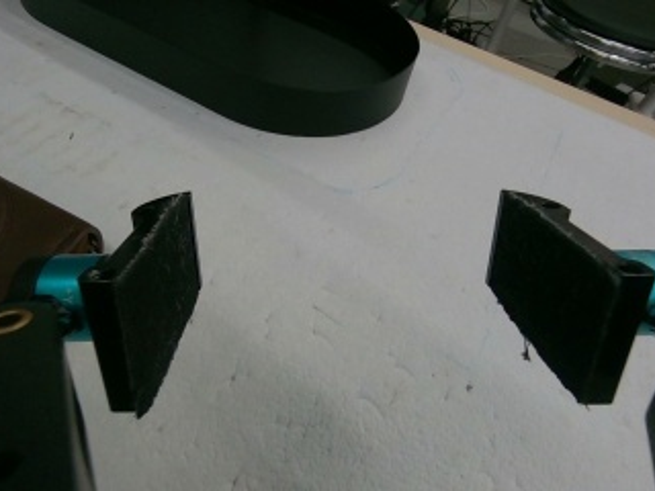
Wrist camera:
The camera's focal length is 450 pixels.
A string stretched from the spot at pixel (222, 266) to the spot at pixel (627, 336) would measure 14 centimetres.
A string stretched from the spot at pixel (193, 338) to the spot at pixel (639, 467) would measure 16 centimetres.
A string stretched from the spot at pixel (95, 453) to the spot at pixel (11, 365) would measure 9 centimetres.
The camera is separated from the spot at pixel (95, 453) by 13 centimetres.
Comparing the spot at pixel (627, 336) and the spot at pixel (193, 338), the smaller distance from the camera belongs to the spot at pixel (627, 336).
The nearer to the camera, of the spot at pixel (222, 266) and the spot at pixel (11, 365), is the spot at pixel (11, 365).
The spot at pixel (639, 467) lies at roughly 16 centimetres from the camera.
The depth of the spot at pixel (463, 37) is 178 centimetres.
